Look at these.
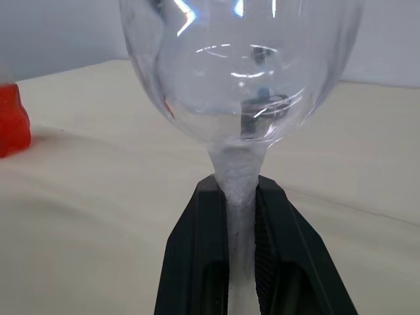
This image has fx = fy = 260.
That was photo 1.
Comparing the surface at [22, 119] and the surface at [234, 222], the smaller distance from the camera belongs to the surface at [234, 222].
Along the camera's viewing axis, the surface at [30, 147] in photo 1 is 11.7 inches out.
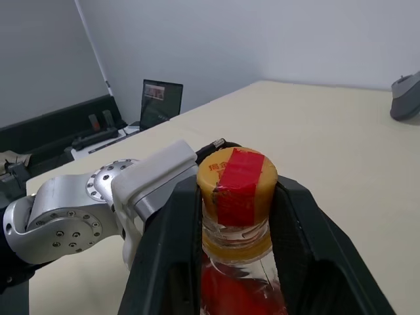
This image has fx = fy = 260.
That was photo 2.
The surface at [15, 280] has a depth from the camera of 8.7 inches.
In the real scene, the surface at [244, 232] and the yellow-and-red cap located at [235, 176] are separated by 0.8 inches, point to point.
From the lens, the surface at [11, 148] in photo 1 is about 11.0 inches away.
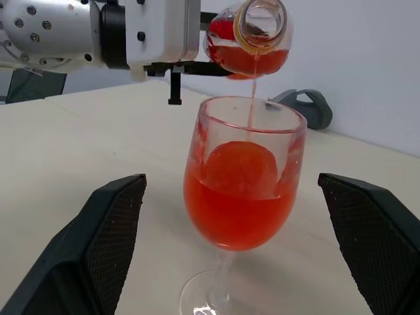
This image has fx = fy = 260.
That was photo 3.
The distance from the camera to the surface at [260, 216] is 6.0 inches.
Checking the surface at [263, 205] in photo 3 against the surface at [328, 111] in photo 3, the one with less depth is the surface at [263, 205] in photo 3.
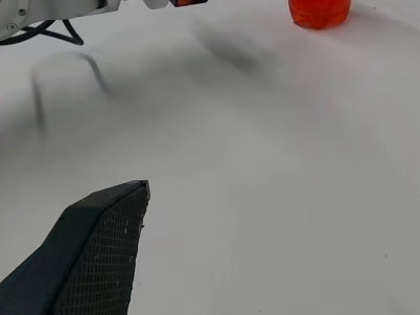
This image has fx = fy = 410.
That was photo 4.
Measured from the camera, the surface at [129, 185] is 3.9 inches away.
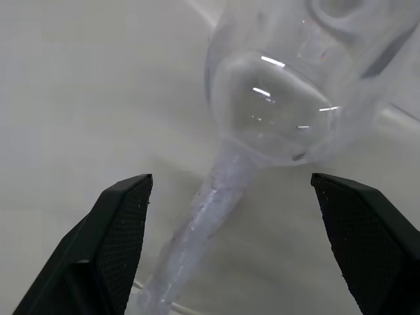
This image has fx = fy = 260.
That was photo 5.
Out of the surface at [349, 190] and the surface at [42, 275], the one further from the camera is the surface at [349, 190].
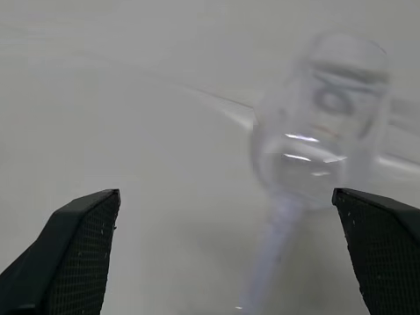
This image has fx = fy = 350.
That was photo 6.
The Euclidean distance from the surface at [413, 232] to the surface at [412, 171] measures 6.3 inches.
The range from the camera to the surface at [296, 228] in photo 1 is 2.6 inches.
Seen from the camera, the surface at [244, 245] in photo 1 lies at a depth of 3.0 inches.
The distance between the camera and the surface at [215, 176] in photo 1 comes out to 3.3 inches.
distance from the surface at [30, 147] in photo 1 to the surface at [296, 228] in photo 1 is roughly 12.9 inches
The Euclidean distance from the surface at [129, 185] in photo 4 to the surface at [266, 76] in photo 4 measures 10.5 inches.
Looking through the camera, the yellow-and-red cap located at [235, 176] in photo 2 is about 3.3 inches away.
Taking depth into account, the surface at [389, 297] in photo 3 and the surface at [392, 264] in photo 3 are 0.3 inches apart.
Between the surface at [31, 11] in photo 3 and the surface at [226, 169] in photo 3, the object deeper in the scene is the surface at [31, 11] in photo 3.
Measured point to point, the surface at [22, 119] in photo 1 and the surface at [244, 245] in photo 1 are 11.8 inches apart.
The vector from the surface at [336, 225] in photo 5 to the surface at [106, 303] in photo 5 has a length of 2.8 inches.
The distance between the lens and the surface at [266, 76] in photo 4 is 13.6 inches.
